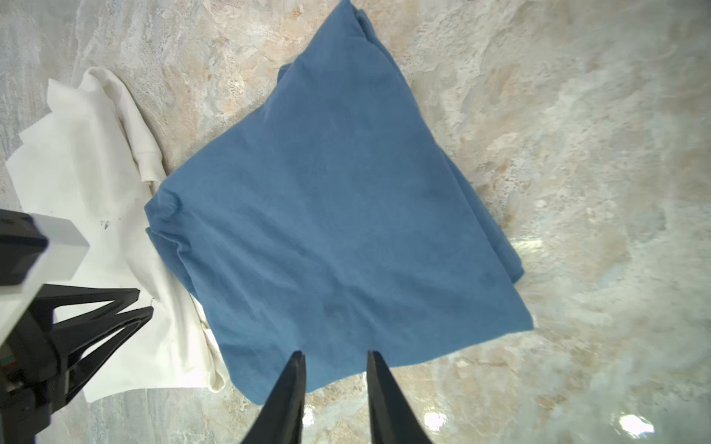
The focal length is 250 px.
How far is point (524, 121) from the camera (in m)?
0.16
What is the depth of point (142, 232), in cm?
25.1
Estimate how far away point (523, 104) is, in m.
0.15
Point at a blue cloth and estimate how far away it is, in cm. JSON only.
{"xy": [334, 242], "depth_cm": 18.7}
